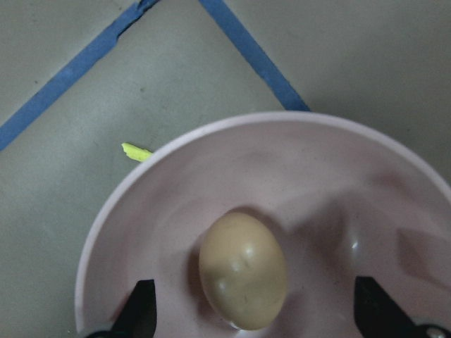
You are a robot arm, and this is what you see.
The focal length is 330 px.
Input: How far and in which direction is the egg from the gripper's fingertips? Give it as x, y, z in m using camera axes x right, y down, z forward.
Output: -0.005, -0.007, -0.009
